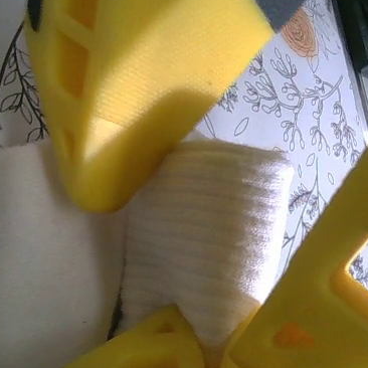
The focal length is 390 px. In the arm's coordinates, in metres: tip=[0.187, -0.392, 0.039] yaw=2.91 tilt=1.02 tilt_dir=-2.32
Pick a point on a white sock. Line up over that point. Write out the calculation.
White sock: at (206, 236)
Spot straight below the gripper: (156, 332)
Gap right in the picture ≈ -0.012 m (measured in the arm's xy plane; from this camera angle, the point appears right of the landing spot)
Gap up in the picture ≈ 0.018 m
Picture right, in the arm's axes = (cos(yaw), sin(yaw)) = (cos(2.91), sin(2.91)) = (-0.973, 0.230)
Picture up, in the arm's axes = (-sin(yaw), cos(yaw)) = (-0.230, -0.973)
Move = gap right * picture right + gap up * picture up = -0.012 * (-0.973, 0.230) + 0.018 * (-0.230, -0.973) = (0.008, -0.020) m
Target = tip + move = (0.187, -0.392) + (0.008, -0.020) = (0.195, -0.412) m
Length of the move = sqrt(0.008^2 + (-0.020)^2) = 0.022 m
Lined up before the move (within 0.02 m)? 0.022 >= 0.02, so no
